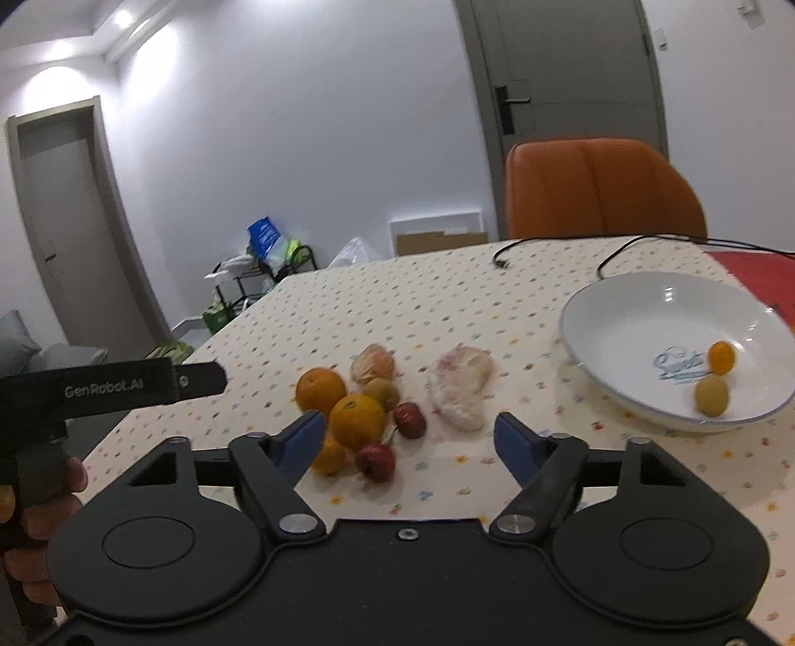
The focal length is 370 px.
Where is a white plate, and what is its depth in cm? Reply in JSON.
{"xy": [641, 333], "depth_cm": 27.2}
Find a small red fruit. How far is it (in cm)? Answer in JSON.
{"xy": [410, 420], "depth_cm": 23.1}
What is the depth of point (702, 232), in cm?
56.6
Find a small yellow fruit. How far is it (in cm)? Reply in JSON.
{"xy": [710, 391], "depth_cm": 17.5}
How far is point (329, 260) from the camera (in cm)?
194.9
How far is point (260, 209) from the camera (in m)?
1.897
